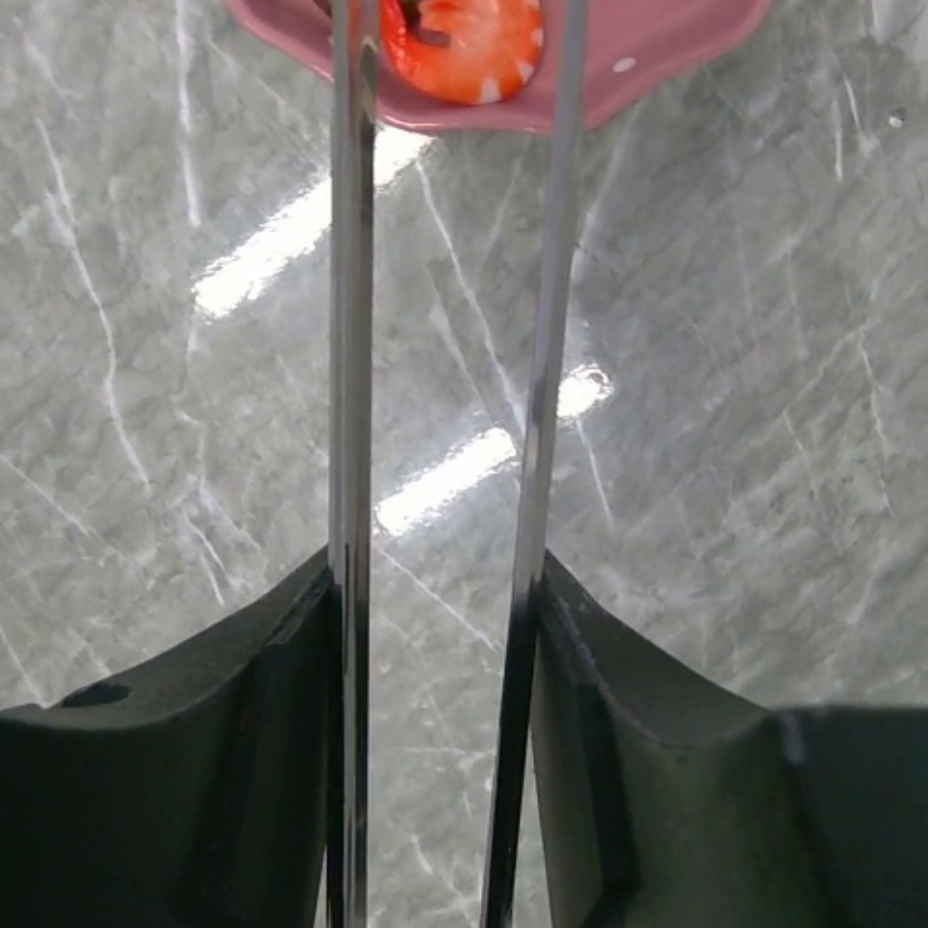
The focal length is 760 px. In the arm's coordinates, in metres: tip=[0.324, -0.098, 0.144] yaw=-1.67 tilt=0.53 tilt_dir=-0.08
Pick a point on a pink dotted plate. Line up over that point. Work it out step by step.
Pink dotted plate: pixel (642, 39)
Spot straight below the gripper: (464, 391)
Offset right in the picture ~ 0.052 m
Offset up in the picture ~ 0.111 m
Picture right, in the arm's axes = (cos(yaw), sin(yaw)) = (cos(-1.67), sin(-1.67)) = (-0.099, -0.995)
Picture up, in the arm's axes = (-sin(yaw), cos(yaw)) = (0.995, -0.099)
Move = offset right * picture right + offset up * picture up = 0.052 * (-0.099, -0.995) + 0.111 * (0.995, -0.099) = (0.105, -0.063) m
New position = tip + move = (0.324, -0.098) + (0.105, -0.063) = (0.429, -0.161) m
Distance to move = sqrt(0.105**2 + (-0.063)**2) = 0.122 m
Lined up already (within 0.02 m)? 0.122 >= 0.02, so no
